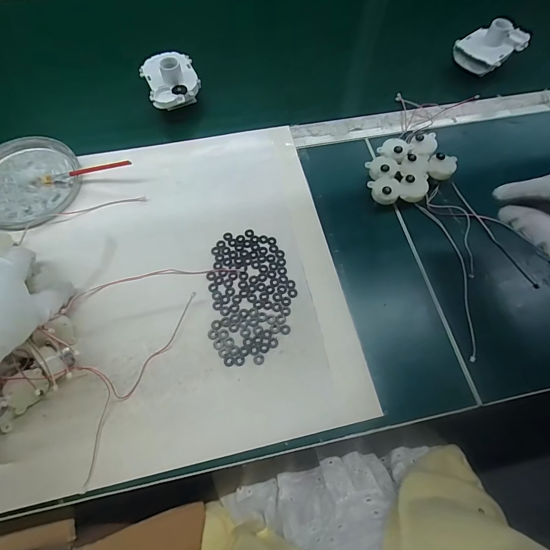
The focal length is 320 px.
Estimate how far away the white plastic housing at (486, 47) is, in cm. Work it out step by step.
Endpoints: (458, 65), (521, 30)
Physical size ≈ 10.8 cm
Size in pixels = √((521 − 458)² + (65 − 30)²) = 72 px
Depth = focal length × physical size / size in pixels = 320 × 10.8 / 72 = 48.0 cm
